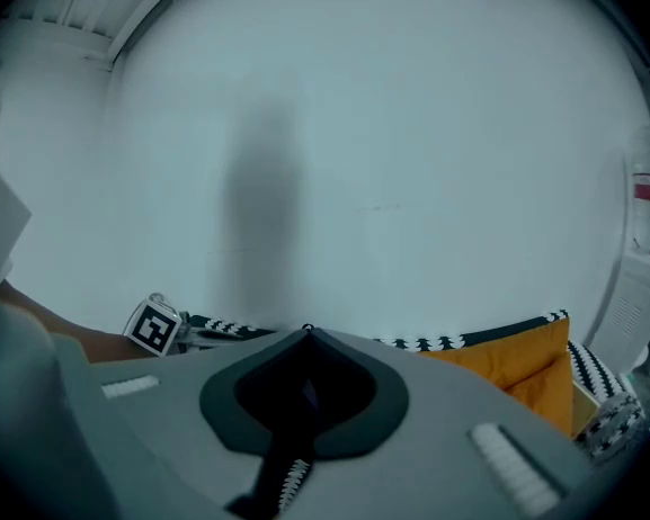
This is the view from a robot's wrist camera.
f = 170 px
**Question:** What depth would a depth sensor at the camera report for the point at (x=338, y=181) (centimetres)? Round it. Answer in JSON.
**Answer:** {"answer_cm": 43}

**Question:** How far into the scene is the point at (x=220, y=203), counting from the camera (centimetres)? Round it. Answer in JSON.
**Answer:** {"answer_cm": 53}

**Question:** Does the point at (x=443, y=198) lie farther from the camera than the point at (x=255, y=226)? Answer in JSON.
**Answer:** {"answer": false}

